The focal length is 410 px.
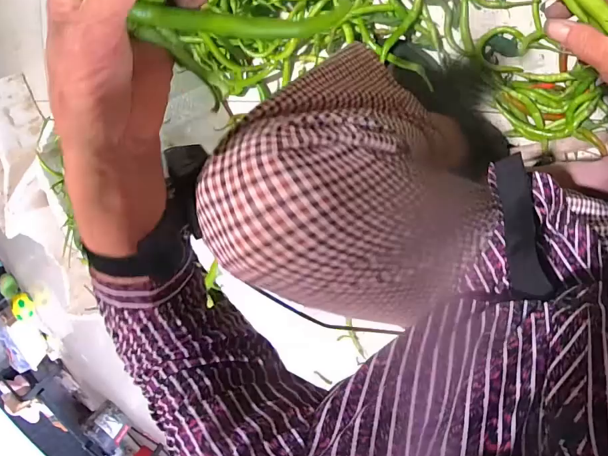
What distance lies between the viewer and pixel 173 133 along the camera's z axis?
2.252 ft

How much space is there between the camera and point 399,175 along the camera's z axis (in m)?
0.285

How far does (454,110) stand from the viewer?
58.2cm

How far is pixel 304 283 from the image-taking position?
25.2 centimetres

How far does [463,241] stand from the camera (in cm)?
34.5

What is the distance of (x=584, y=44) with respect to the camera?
0.184m

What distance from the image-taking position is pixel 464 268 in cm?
33.4

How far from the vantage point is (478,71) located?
0.540 metres

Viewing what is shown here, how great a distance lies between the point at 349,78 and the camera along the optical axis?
38.3 cm
